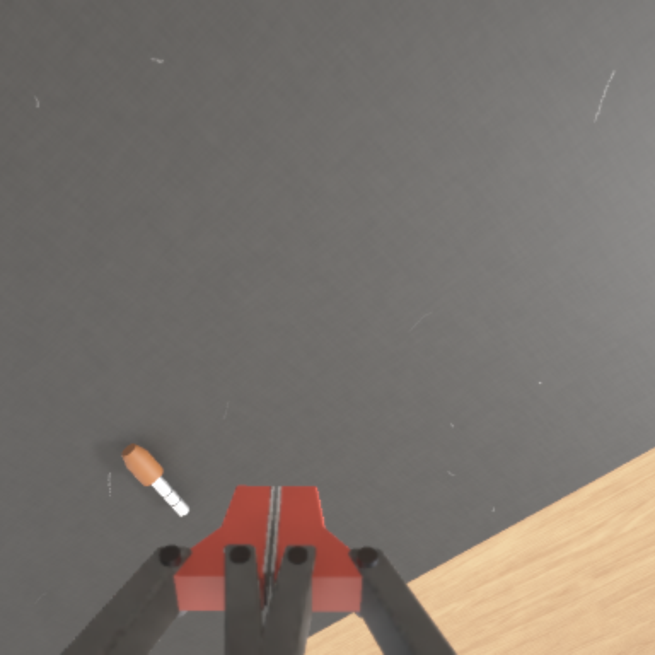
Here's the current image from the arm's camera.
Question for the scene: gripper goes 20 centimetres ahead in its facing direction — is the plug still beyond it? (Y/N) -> N.
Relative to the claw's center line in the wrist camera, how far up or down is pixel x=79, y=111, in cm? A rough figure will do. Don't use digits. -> Seven centimetres up.
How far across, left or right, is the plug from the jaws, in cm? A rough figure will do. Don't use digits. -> Eight centimetres left.
